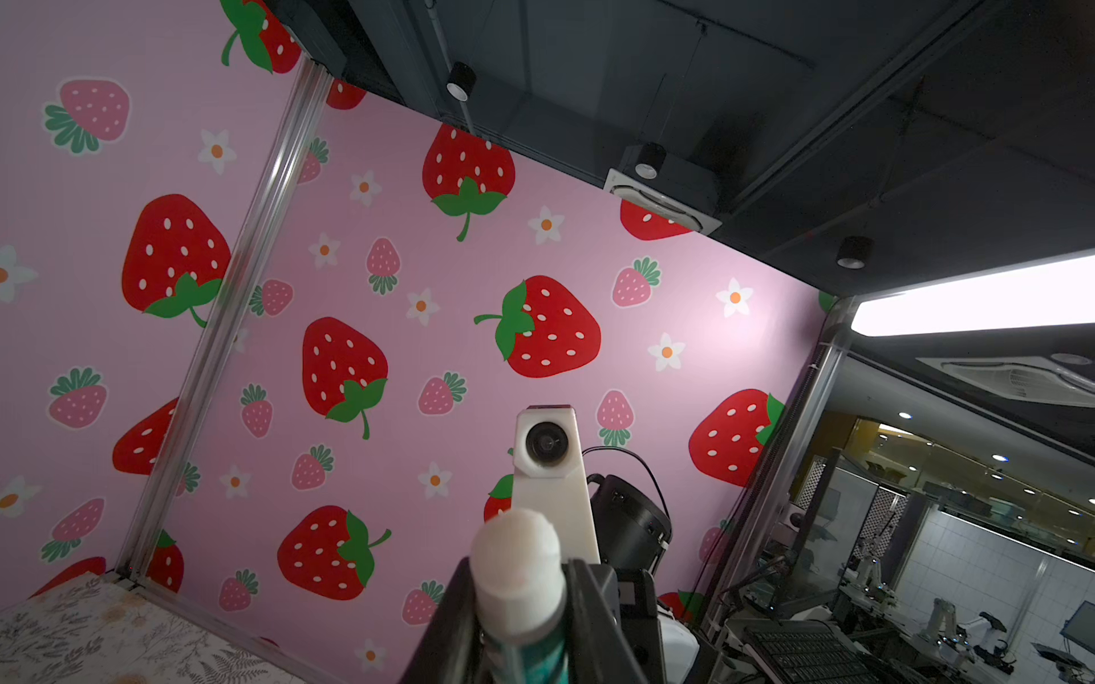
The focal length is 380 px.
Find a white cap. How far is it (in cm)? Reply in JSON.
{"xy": [519, 578], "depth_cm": 6.5}
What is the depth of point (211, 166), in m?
0.605
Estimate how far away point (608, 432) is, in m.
0.661
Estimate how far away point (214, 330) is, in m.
0.691
